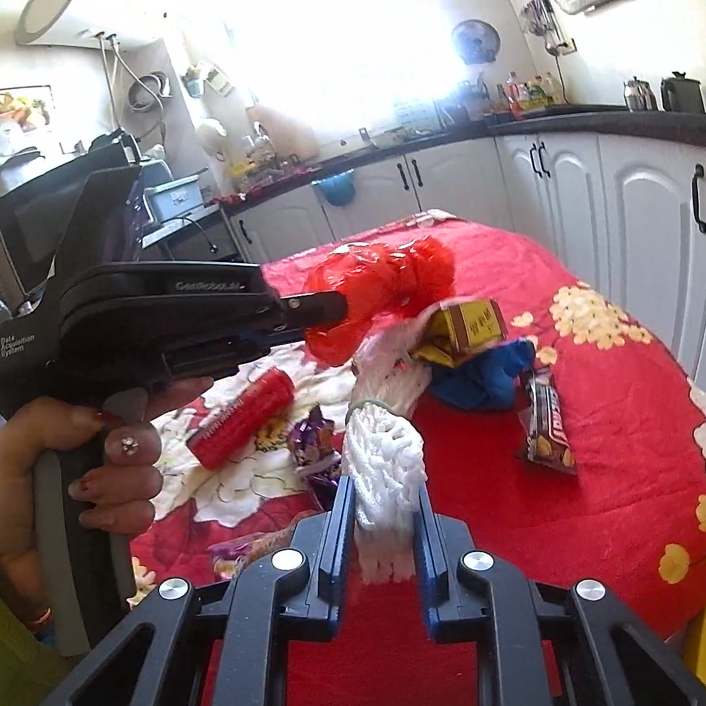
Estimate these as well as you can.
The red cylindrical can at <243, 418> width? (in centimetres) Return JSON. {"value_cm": 2.8}
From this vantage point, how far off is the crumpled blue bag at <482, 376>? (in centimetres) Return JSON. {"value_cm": 20.2}
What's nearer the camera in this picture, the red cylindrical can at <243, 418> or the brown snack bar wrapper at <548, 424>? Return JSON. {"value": "brown snack bar wrapper"}
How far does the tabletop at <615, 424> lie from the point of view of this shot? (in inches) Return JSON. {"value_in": 6.7}
